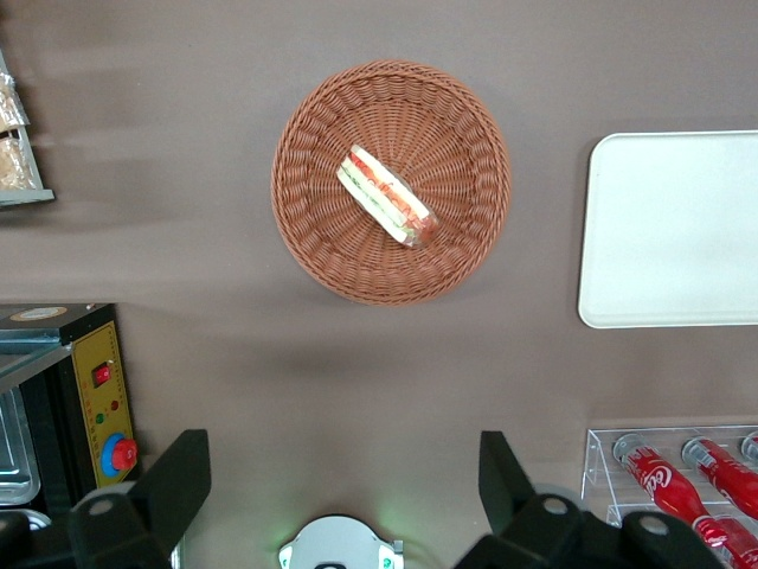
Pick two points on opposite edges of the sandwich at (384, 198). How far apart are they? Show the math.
Real span ~ 5.2 cm
Edge pixels: (369, 214), (402, 181)
Span in the image = sqrt((402 - 369)**2 + (214 - 181)**2) = 47 px
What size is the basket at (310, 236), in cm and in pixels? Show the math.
Real span ~ 29.3 cm
Edge pixels: (304, 269), (476, 97)
Span in the image = sqrt((476 - 304)**2 + (269 - 97)**2) = 243 px
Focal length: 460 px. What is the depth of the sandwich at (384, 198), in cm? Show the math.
Depth = focal length * real span / span in the image = 460 * 5.2 / 47 = 50.9 cm
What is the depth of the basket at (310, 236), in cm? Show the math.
Depth = focal length * real span / span in the image = 460 * 29.3 / 243 = 55.5 cm
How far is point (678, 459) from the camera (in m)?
0.711
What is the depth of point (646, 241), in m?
0.632
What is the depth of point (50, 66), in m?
0.579
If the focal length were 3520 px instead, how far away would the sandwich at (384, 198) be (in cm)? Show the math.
Depth = focal length * real span / span in the image = 3520 * 5.2 / 47 = 389.4 cm
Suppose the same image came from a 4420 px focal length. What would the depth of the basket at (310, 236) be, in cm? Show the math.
Depth = focal length * real span / span in the image = 4420 * 29.3 / 243 = 532.9 cm
